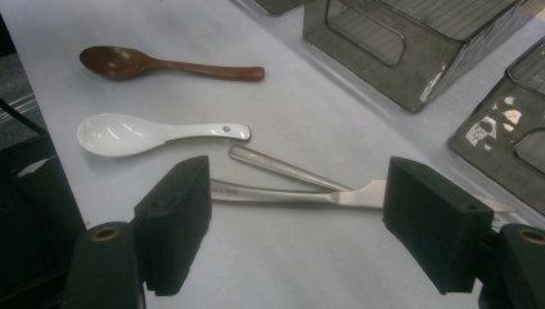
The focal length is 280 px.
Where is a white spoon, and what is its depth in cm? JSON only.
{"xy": [115, 134], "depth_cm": 22.5}
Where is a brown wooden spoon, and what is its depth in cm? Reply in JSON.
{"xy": [116, 62], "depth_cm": 26.9}
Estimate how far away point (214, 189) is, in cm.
20.9
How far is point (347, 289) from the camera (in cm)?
17.8
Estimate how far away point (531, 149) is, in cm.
18.2
